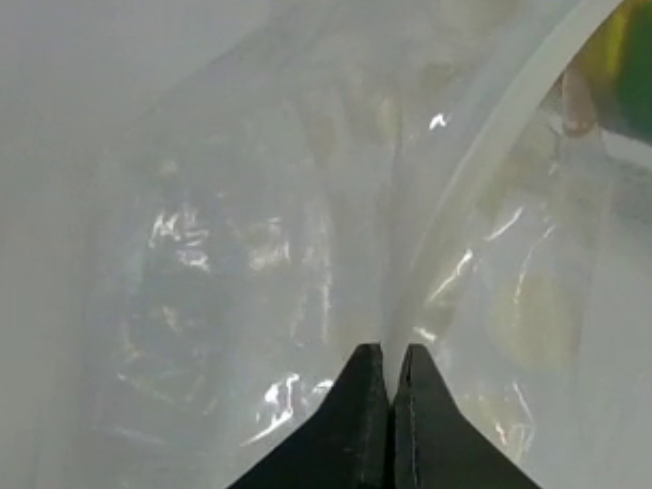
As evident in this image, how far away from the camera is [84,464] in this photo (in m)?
0.359

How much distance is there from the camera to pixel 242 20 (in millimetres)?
493

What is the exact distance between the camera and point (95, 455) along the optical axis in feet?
1.171

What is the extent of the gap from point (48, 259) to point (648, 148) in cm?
30.9

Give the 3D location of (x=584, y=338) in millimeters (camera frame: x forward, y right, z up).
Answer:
(459, 146, -53)

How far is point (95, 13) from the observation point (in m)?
0.467

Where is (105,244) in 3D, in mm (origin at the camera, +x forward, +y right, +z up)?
(401, -103, 0)

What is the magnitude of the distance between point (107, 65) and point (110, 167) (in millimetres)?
65

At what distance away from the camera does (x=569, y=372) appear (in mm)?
444

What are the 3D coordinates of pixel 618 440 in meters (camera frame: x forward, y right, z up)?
(0.437, 0.158, -0.106)

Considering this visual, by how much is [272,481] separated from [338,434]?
1.6 cm

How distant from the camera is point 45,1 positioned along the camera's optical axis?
1.517 feet

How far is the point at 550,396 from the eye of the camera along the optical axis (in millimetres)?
433

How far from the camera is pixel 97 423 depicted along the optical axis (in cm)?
35.9

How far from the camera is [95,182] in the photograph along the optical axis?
0.423m
